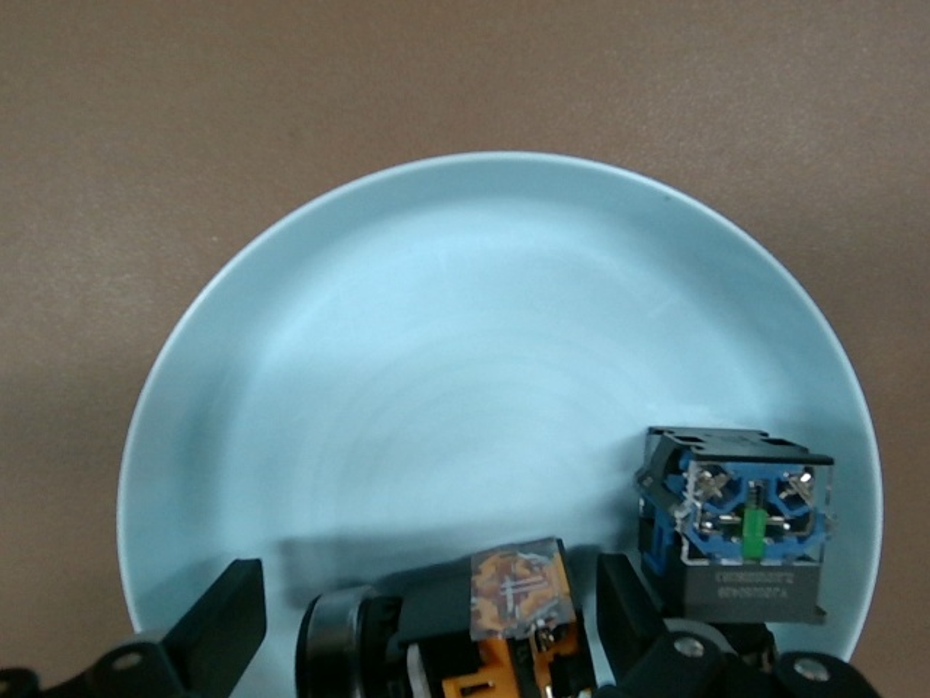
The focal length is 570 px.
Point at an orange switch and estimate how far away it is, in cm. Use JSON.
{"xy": [512, 610], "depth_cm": 12.6}
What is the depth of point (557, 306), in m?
0.146
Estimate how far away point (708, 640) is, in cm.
10.5
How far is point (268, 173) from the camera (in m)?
0.143
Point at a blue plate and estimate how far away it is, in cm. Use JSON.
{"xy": [435, 290], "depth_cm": 14.5}
